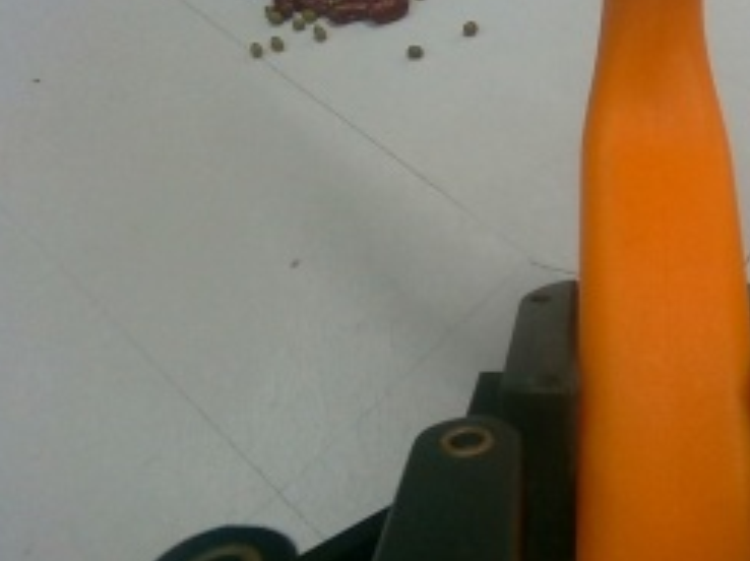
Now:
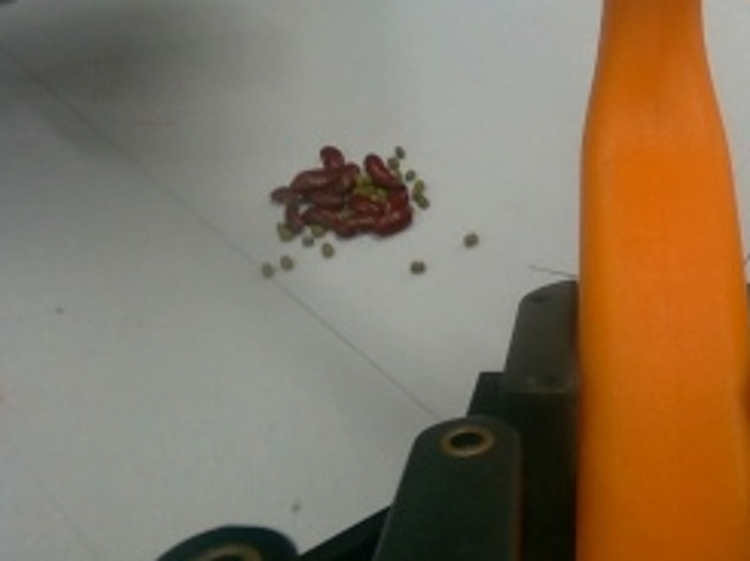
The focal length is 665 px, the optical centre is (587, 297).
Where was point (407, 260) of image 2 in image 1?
[403, 46]
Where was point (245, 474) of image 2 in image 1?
[242, 233]
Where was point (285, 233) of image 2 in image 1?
[274, 16]
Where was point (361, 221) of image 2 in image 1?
[355, 7]
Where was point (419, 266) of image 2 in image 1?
[416, 52]
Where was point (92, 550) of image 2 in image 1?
[90, 296]
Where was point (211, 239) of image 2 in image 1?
[196, 20]
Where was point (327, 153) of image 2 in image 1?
out of view
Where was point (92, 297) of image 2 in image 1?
[72, 69]
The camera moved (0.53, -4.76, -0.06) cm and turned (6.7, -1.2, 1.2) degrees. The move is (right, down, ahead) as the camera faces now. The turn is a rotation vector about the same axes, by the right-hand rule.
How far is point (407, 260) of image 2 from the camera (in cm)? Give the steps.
Same point in image 1: (403, 46)
Lens distortion: small
With the camera's turn undone = (403, 46) rotated by (-6.7, 1.2, -1.2) degrees = (420, 136)
Disparity in y = 136 - 260 = -124 px
Pixels from centre = 136 - 297 = -161 px
Depth = (focal length * move down - pixels from centre * move ahead) / disparity = (665 * (-4.76) - (-161) * (-0.06)) / (-124) = (-3165.4 - 9.66) / (-124) = -3175.06 / (-124) = 25.6 cm
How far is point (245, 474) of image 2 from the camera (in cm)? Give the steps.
Same point in image 1: (242, 233)
Lens distortion: small
With the camera's turn undone = (242, 233) rotated by (-6.7, 1.2, -1.2) degrees = (260, 318)
Disparity in y = 318 - 474 = -156 px
Pixels from centre = 318 - 297 = 21 px
Depth = (focal length * move down - pixels from centre * move ahead) / disparity = (665 * (-4.76) - 21 * (-0.06)) / (-156) = (-3165.4 - (-1.26)) / (-156) = -3164.14 / (-156) = 20.3 cm
